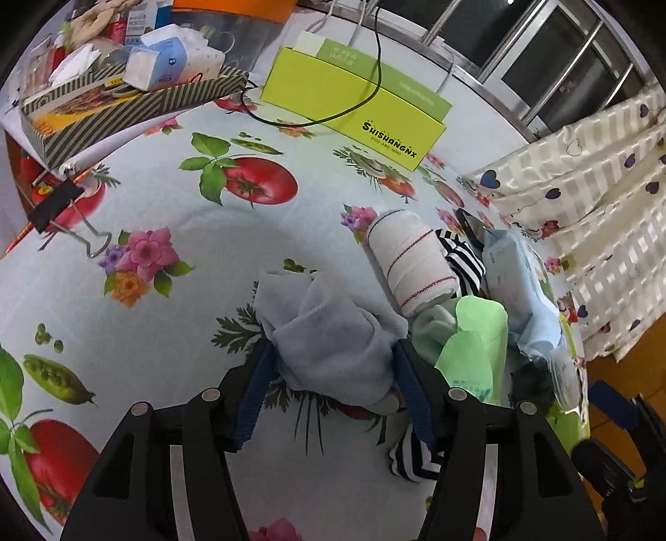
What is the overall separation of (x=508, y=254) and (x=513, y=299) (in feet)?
0.19

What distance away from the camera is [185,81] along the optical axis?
23.7 cm

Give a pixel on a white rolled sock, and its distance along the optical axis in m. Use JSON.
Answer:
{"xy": [412, 266], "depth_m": 0.161}

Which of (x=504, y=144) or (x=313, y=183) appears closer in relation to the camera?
(x=313, y=183)

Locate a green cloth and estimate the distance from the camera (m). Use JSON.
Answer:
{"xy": [475, 346], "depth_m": 0.124}

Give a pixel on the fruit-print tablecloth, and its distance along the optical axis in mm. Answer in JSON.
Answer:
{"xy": [167, 333], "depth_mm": 106}

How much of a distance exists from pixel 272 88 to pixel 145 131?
207 millimetres

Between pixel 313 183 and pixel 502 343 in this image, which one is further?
pixel 313 183

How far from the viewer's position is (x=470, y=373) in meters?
0.13

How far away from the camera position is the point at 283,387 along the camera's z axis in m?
0.12

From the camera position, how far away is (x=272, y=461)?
9.4cm

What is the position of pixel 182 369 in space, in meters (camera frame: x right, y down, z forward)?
(-0.070, 0.043, 0.101)

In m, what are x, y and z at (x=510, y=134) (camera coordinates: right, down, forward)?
(0.399, -0.322, 0.395)

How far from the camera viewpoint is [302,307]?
11.1cm

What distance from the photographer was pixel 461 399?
0.231 ft

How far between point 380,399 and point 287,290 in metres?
0.07

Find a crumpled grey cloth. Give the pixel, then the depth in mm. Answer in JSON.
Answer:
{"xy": [329, 333], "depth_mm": 106}

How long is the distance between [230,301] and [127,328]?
60 millimetres

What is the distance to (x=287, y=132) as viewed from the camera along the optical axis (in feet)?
0.89

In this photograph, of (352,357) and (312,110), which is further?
(312,110)

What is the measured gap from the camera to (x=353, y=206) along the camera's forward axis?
0.23 m

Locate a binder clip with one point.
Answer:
(63, 208)
